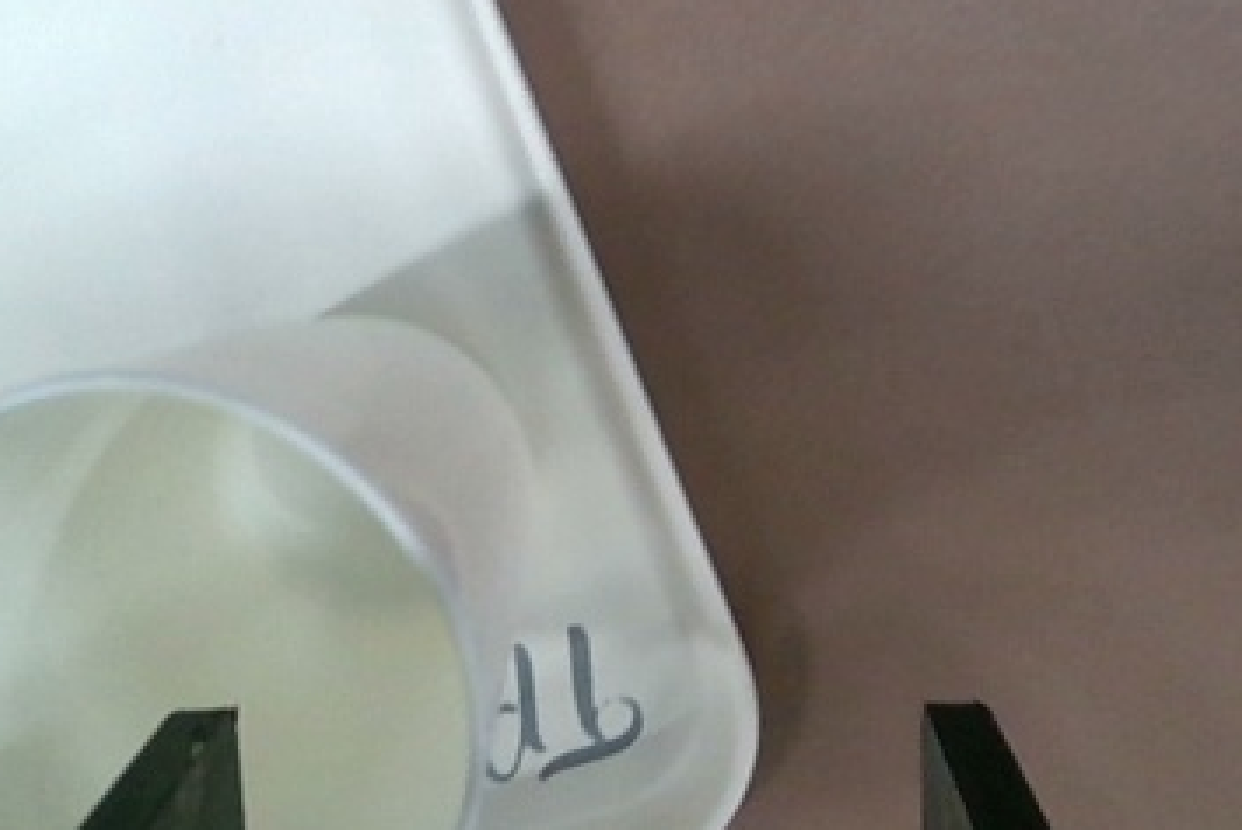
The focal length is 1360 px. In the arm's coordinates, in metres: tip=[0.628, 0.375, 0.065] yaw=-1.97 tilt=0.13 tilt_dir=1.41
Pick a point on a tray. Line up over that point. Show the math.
Tray: pixel (36, 26)
Where the gripper would land: (643, 569)
Error right in the image ≈ -0.095 m
Error up in the image ≈ 0.089 m
Image right, in the arm's axes = (cos(yaw), sin(yaw)) = (cos(-1.97), sin(-1.97)) = (-0.389, -0.921)
Image up, in the arm's axes = (-sin(yaw), cos(yaw)) = (0.921, -0.389)
Move = error right * image right + error up * image up = -0.095 * (-0.389, -0.921) + 0.089 * (0.921, -0.389) = (0.119, 0.053) m
Goal = tip + move = (0.628, 0.375) + (0.119, 0.053) = (0.747, 0.428) m
Distance to move = sqrt(0.119^2 + 0.053^2) = 0.130 m
Lined up before moving (within 0.02 m)? 0.130 >= 0.02, so no
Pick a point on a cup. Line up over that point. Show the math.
Cup: pixel (260, 523)
Where the gripper would land: (643, 569)
Error right in the image ≈ -0.063 m
Error up in the image ≈ 0.007 m
Image right, in the arm's axes = (cos(yaw), sin(yaw)) = (cos(-1.97), sin(-1.97)) = (-0.389, -0.921)
Image up, in the arm's axes = (-sin(yaw), cos(yaw)) = (0.921, -0.389)
Move = error right * image right + error up * image up = -0.063 * (-0.389, -0.921) + 0.007 * (0.921, -0.389) = (0.031, 0.055) m
Goal = tip + move = (0.628, 0.375) + (0.031, 0.055) = (0.659, 0.430) m
Distance to move = sqrt(0.031^2 + 0.055^2) = 0.063 m
Lined up before moving (within 0.02 m)? 0.063 >= 0.02, so no
